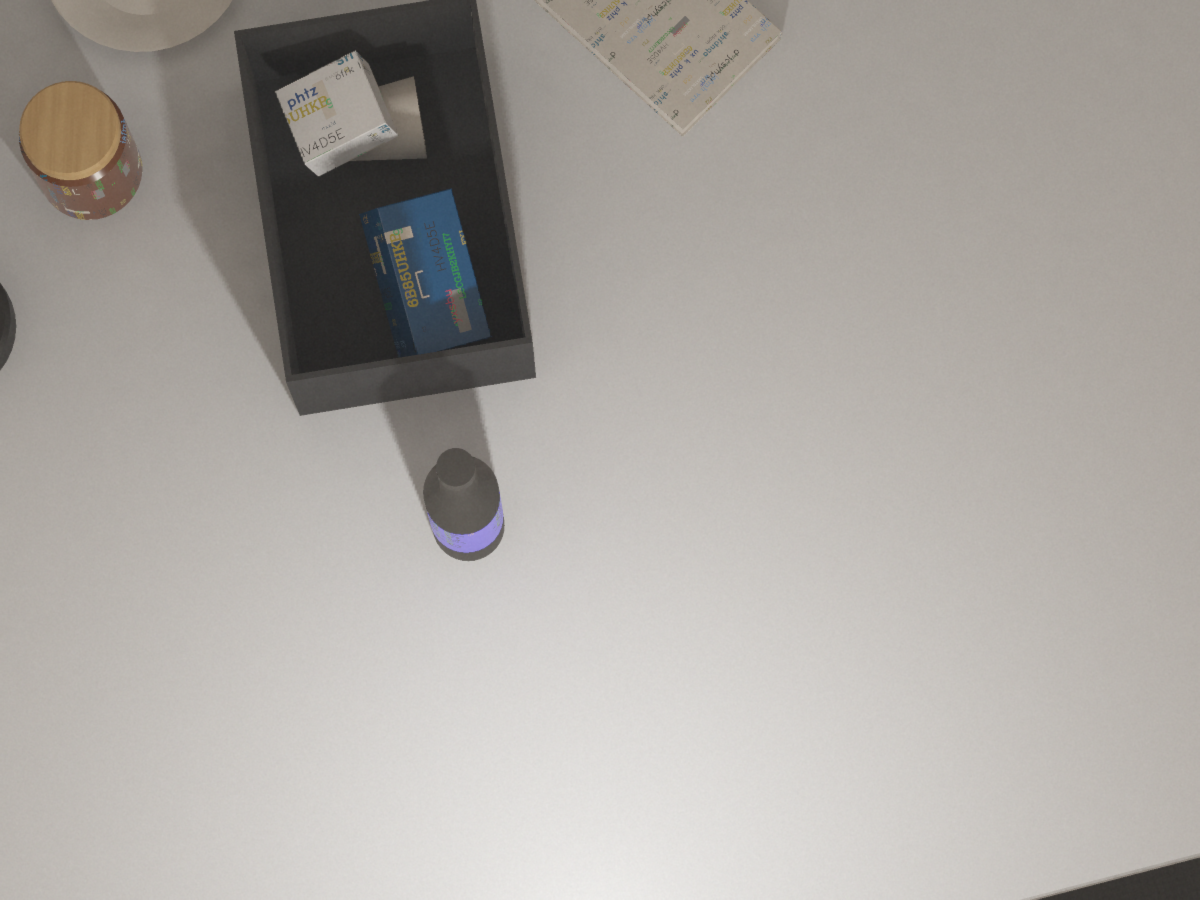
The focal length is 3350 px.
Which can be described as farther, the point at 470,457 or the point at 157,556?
the point at 157,556

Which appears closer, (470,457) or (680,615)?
(470,457)

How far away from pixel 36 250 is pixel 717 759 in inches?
28.21

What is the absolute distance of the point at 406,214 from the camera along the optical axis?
2.719 m

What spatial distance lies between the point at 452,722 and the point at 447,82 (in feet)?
1.800

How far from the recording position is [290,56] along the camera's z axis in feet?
9.226

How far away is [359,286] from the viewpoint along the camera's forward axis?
9.252ft

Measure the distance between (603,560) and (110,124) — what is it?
538 millimetres

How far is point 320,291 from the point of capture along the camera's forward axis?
2819 millimetres

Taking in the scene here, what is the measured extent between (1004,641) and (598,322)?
43.0cm

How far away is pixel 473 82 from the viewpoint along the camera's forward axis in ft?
9.378

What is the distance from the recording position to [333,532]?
9.114 ft

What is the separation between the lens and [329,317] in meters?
2.814

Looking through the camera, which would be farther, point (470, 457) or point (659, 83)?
point (659, 83)

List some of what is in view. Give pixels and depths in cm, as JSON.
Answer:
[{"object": "box", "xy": [425, 274], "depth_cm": 272.3}, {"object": "jar", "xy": [80, 150], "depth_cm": 272.3}]

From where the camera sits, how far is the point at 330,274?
2823 millimetres

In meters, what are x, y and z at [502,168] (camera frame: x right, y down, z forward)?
(-0.079, -0.228, 2.720)

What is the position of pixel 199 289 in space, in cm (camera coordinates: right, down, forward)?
(-33.7, -13.5, 282.3)
